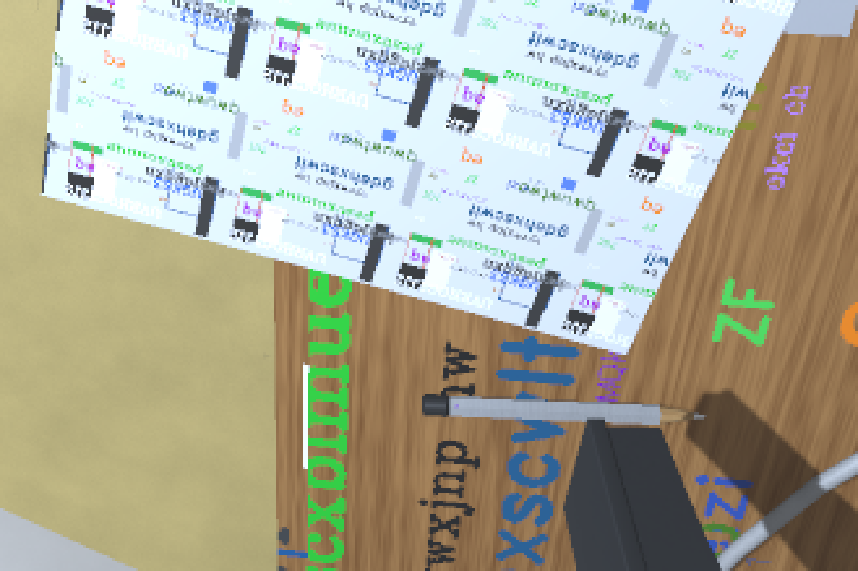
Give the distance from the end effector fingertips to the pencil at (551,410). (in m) 0.251 metres
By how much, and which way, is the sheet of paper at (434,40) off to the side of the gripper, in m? right: 0.043 metres
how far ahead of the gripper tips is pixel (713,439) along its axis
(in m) 0.164 metres
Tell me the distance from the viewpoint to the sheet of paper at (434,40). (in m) 0.311 metres
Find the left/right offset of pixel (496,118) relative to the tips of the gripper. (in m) right: 0.064 metres
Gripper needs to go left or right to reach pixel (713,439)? right
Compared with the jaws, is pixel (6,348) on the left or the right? left
